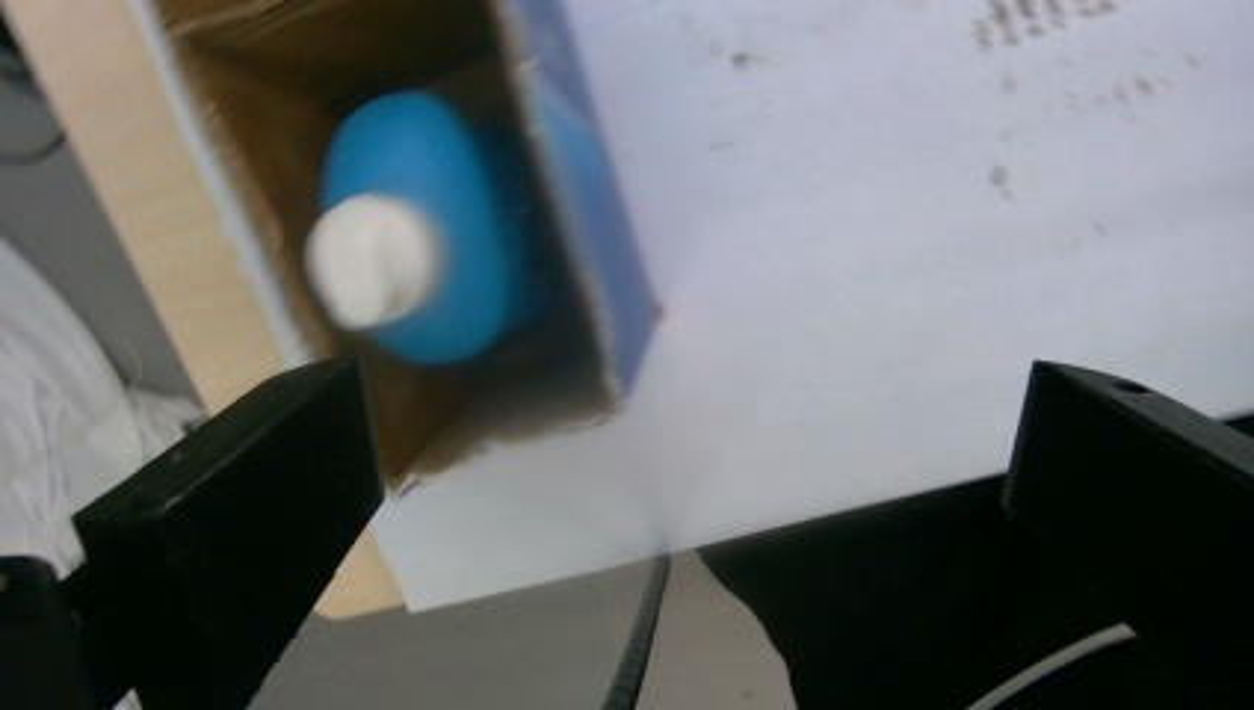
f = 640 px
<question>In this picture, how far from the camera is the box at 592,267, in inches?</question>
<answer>about 8.0 inches</answer>
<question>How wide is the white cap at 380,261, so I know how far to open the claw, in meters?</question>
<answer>about 0.033 meters</answer>
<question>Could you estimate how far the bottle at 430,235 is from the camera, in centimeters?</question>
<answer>about 17.2 centimeters</answer>
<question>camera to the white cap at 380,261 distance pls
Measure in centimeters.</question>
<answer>about 15.8 centimeters</answer>
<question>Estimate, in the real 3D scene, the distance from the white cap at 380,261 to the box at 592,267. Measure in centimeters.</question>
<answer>about 6.8 centimeters</answer>
